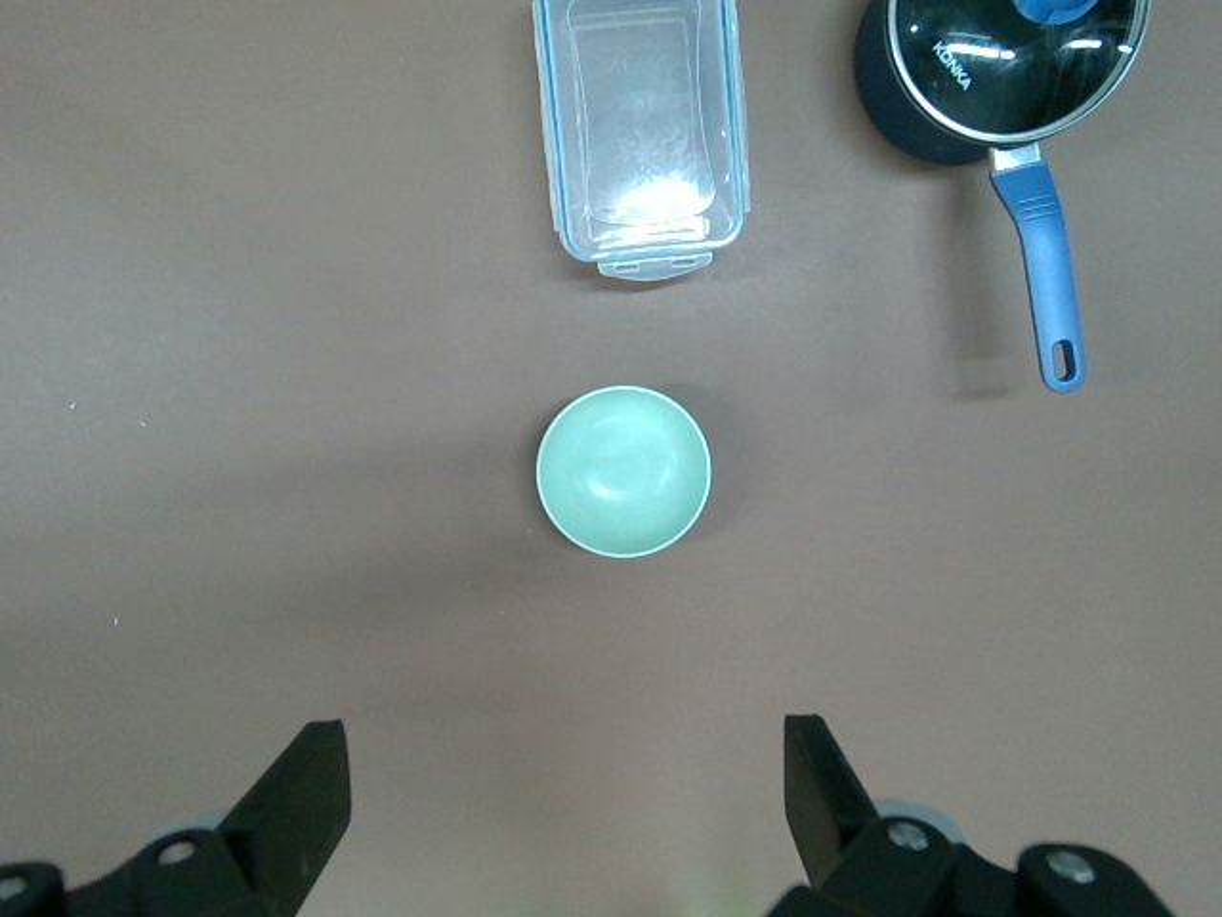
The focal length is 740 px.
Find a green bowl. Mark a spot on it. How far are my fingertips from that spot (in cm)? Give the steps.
Where the fingertips would meet: pixel (567, 730), depth ≈ 16.4 cm
Green bowl: pixel (625, 467), depth ≈ 62.2 cm
Forward = object depth − fingertip depth = 62.2 − 16.4 = 45.8 cm
Right of the fingertips ≈ 1.9 cm
Down from the fingertips ≈ -5.5 cm
Distance = √(forward² + right² + down²) = √(45.8² + 1.9² + (-5.5)²) = 46.2 cm
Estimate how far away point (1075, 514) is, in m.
0.629
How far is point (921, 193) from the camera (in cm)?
59.2
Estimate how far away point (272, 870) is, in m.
0.117
